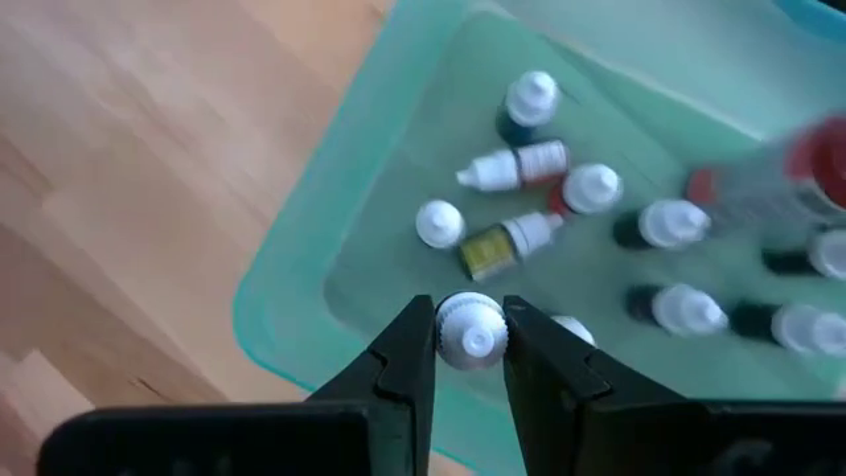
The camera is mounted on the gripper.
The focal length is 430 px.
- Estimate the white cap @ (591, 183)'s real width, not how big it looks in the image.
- About 2.2 cm.
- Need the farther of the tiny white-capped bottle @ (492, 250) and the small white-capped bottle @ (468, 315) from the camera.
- The tiny white-capped bottle.
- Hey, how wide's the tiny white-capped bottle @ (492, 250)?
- About 1.8 cm.
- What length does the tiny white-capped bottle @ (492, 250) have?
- About 5.0 cm.
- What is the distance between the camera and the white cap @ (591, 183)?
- About 16.5 cm.
